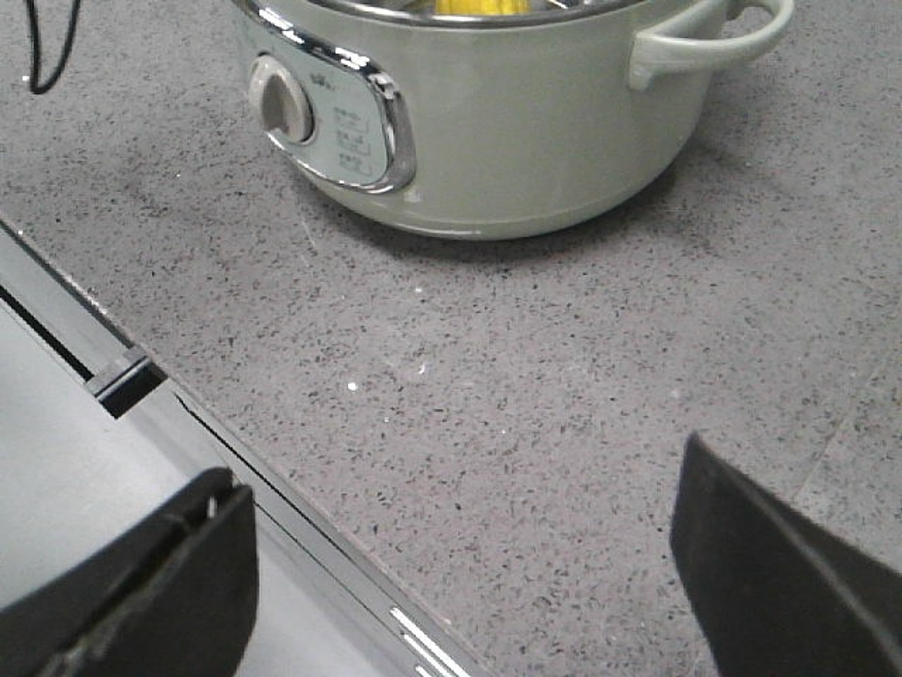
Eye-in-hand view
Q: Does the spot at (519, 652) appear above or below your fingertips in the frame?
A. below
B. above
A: A
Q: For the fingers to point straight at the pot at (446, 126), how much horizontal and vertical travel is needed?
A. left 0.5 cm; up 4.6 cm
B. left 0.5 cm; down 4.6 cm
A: A
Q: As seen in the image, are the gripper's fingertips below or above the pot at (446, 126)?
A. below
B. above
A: A
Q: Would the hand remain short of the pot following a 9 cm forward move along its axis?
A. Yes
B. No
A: A
